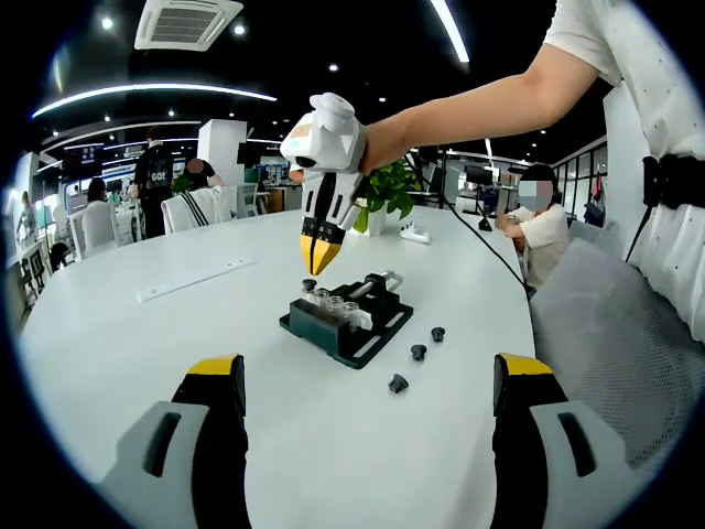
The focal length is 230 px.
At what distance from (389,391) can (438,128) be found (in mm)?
295

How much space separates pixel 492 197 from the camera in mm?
4271

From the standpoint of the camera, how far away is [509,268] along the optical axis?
0.521 m

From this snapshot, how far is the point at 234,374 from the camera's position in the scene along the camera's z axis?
0.080 metres

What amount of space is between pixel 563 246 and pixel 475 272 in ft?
2.497

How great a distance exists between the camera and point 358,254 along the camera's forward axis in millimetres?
620

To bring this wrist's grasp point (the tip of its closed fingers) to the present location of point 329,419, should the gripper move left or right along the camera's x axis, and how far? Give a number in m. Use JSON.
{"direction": "left", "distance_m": 0.034}

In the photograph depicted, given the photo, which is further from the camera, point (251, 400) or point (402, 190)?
point (402, 190)

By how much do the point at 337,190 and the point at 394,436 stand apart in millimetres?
255

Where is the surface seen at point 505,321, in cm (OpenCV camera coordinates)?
(23.4, 10.3, 32.5)

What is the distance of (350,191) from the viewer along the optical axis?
245 millimetres

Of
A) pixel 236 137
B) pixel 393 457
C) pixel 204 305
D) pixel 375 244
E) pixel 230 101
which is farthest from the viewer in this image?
pixel 236 137

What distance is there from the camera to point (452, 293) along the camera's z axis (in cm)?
42.3

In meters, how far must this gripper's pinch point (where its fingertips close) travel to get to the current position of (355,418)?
0.102

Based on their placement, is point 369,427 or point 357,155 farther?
point 357,155

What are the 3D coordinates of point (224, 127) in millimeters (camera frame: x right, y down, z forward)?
(-3412, -3218, 4247)

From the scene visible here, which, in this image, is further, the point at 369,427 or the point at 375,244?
the point at 375,244

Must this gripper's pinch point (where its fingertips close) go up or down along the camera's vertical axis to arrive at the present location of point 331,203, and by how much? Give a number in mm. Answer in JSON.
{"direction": "up", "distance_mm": 127}

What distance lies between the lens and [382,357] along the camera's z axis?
0.835ft

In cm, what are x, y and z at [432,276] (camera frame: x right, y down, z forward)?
(15.2, 3.7, 50.2)

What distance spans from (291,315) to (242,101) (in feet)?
17.788

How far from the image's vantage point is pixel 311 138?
7.49 inches

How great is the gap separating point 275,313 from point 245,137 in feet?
20.130

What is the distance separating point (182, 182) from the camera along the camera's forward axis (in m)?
2.274

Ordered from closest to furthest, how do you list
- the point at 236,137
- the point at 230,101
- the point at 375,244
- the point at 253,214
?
the point at 375,244 < the point at 253,214 < the point at 230,101 < the point at 236,137

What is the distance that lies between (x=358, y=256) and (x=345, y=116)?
0.437m

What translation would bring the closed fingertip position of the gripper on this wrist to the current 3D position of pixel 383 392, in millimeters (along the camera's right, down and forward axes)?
(16, 74, 88)
